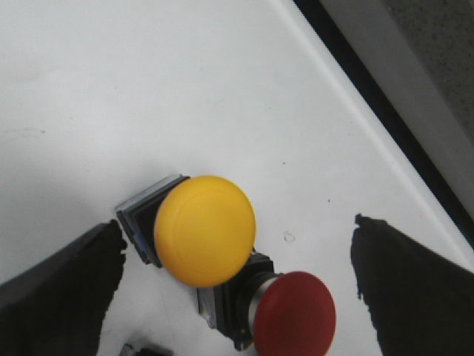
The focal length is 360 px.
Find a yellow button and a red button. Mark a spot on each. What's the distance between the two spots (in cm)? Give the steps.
Yellow button: at (204, 224), depth ~ 12.8 cm
Red button: at (295, 314), depth ~ 14.4 cm
Gap across the image ~ 5.1 cm
Depth gap = 14.4 - 12.8 = 1.6 cm
Total distance = sqrt(gap across the image**2 + depth gap**2) = sqrt(5.1**2 + 1.6**2) = 5.3 cm
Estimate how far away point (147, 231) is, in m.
0.156
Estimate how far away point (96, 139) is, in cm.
18.4
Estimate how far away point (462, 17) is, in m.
0.180
